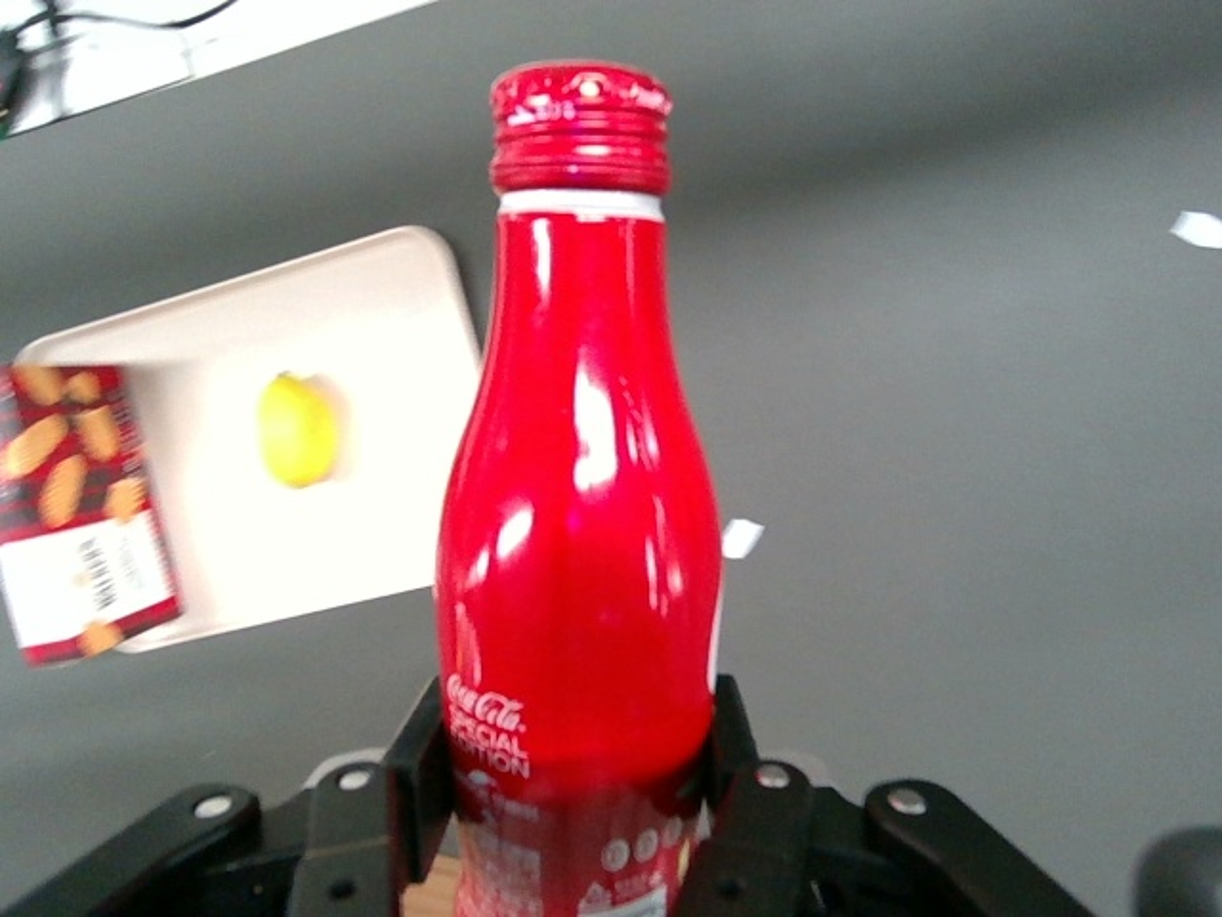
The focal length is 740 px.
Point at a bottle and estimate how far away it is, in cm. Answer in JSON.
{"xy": [579, 549], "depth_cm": 10.8}
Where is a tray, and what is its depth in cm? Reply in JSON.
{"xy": [367, 316], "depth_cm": 55.6}
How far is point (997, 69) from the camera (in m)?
0.495
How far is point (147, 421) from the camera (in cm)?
58.3
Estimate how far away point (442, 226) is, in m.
0.544
